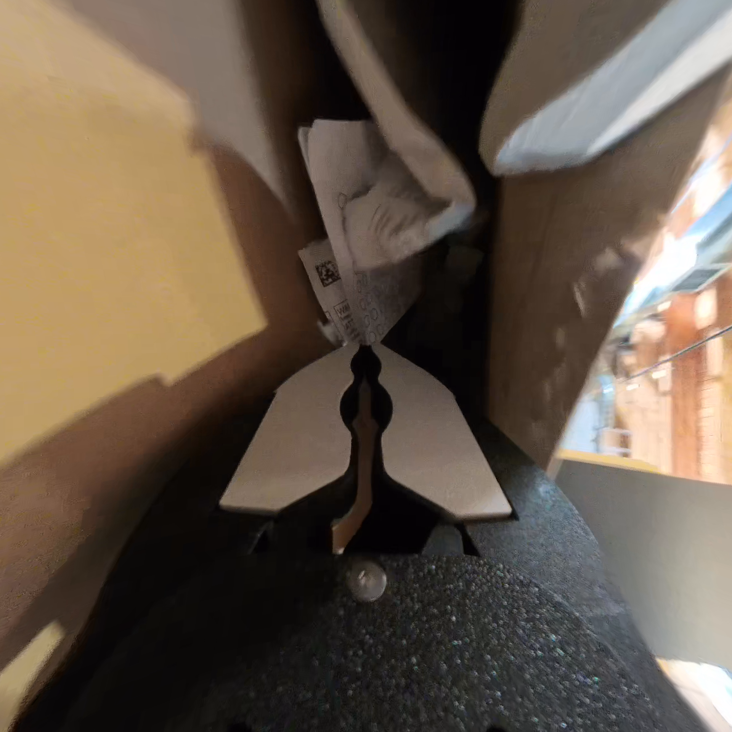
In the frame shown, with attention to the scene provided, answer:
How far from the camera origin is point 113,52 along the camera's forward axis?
2.39 inches

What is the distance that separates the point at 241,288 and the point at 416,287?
0.091 metres

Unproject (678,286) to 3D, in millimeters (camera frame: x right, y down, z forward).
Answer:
(3671, -939, 3609)

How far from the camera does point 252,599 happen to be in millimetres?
47

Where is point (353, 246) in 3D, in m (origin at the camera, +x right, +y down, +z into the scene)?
(-0.005, -0.047, 0.121)

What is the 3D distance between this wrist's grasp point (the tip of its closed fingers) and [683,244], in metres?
5.010

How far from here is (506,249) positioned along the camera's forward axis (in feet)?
0.284

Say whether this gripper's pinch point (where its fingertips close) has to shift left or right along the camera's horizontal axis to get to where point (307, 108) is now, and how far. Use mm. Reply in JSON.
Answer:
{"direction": "left", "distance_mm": 21}

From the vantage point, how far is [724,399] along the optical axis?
340.6cm

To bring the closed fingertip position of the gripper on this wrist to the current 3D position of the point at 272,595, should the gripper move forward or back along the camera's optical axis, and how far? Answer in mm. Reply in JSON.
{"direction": "back", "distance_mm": 97}

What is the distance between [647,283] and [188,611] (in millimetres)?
5836

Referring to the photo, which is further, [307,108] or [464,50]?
[307,108]

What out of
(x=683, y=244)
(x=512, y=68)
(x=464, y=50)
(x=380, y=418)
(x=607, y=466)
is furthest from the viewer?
(x=683, y=244)

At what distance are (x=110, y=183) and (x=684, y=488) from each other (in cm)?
82.5

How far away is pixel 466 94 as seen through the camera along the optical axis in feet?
0.225

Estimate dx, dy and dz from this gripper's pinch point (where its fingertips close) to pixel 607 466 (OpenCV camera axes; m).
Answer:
(0.438, 0.191, 0.414)

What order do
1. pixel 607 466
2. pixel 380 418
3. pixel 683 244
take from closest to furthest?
pixel 380 418
pixel 607 466
pixel 683 244

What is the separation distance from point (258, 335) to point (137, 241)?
44mm

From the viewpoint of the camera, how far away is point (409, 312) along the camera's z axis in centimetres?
17.1

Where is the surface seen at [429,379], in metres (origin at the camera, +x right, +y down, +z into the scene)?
(0.022, 0.005, 0.105)

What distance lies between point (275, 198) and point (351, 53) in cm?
4.8

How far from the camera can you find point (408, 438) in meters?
0.082

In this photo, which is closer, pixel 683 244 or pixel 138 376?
pixel 138 376

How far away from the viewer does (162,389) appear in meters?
0.079

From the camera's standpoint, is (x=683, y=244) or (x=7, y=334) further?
(x=683, y=244)

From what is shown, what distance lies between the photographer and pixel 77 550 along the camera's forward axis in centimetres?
6.6

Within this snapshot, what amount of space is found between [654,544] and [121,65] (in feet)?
2.671
